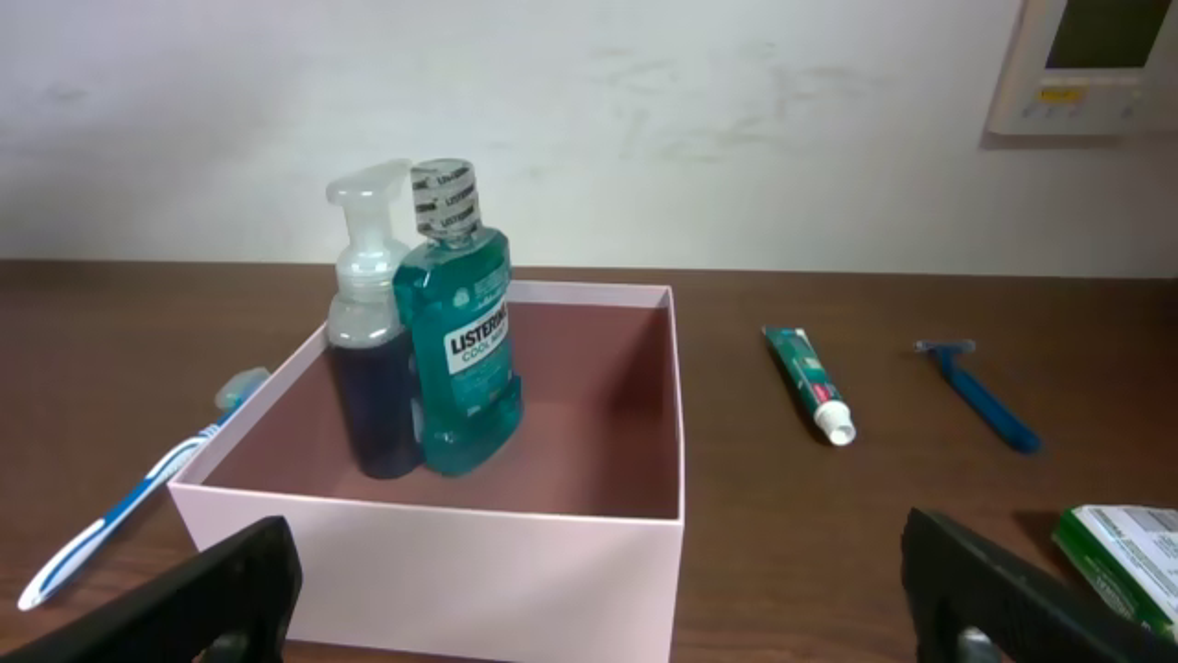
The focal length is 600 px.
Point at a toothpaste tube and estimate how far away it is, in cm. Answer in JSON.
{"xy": [829, 407], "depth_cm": 38.0}
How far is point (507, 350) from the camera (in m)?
0.360
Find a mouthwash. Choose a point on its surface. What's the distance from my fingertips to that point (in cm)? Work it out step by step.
Where the fingertips would meet: pixel (582, 549), depth ≈ 9.5 cm
Mouthwash: pixel (451, 277), depth ≈ 29.8 cm
Ahead = object depth - fingertip depth = 29.8 - 9.5 = 20.3 cm
Right of the fingertips ≈ -6.5 cm
Down from the fingertips ≈ -6.1 cm
Distance = √(ahead² + right² + down²) = √(20.3² + (-6.5)² + (-6.1)²) = 22.2 cm
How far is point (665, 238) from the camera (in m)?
0.614
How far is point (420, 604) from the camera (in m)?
0.238
